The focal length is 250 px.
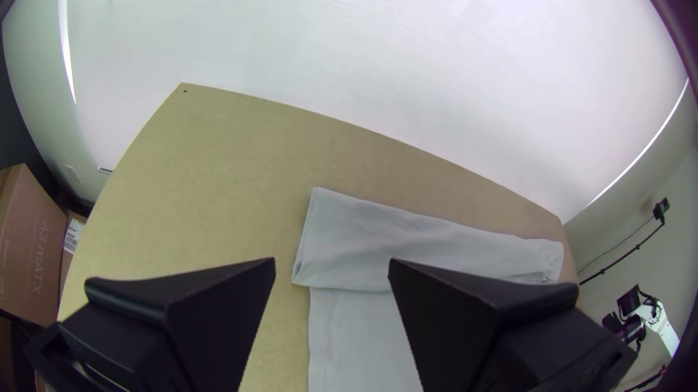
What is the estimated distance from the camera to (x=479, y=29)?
0.296 meters

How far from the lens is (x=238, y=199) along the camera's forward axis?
0.298 metres

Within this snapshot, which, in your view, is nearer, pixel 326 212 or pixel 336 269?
pixel 336 269

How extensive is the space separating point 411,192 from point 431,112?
17.5 cm

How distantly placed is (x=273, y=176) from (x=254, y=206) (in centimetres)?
5.6

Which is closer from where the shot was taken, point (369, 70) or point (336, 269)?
point (336, 269)

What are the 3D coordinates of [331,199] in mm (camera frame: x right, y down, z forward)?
(-2, 2, 346)

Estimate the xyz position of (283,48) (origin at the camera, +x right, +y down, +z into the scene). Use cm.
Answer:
(-8.3, -25.1, 35.8)

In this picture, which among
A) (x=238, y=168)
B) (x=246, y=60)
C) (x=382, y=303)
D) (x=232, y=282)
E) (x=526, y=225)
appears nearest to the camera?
(x=232, y=282)

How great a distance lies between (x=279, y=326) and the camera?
23.3 centimetres

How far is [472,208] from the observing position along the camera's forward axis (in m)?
0.455

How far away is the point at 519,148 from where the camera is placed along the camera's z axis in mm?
491

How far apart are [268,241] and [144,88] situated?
1.482ft

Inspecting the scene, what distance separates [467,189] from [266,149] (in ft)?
1.349

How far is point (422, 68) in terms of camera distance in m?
0.376

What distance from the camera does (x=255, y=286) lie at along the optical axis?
82mm

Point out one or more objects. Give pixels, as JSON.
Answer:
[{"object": "folded band", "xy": [436, 243]}]

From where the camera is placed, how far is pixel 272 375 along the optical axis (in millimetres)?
200
